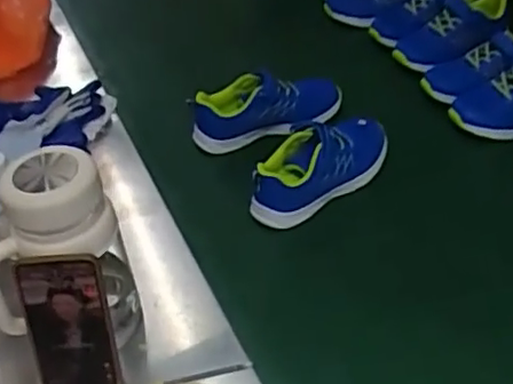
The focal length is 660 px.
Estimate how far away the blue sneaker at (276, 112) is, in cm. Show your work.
Opposite edges: (191, 137), (340, 89)
Physical size parallel to the image plane ≈ 23.8 cm
Apparent size = sqrt((340 - 191)^2 + (137 - 89)^2) = 157 px
Depth = focal length * physical size / apparent size = 660 * 23.8 / 157 = 100.1 cm
